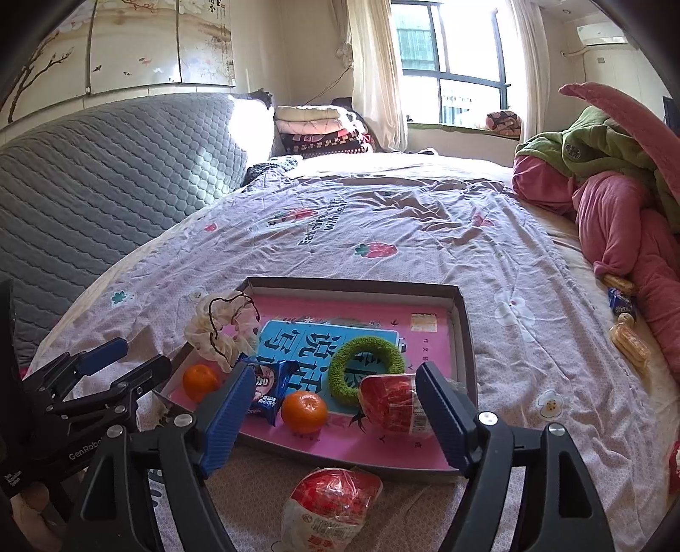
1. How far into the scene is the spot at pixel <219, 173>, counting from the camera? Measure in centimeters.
The depth is 103.4 cm.
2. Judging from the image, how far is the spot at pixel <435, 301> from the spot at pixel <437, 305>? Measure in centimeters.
Somewhere around 0.6 cm.
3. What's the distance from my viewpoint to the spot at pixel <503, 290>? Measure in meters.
The spot at pixel <503, 290> sits about 0.325 m away.
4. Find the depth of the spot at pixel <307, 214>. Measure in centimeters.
Looks like 62.3 cm.
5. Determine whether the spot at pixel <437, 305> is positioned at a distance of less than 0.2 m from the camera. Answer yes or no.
No.
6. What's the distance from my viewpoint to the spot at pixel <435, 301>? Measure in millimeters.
Depth: 313 mm.
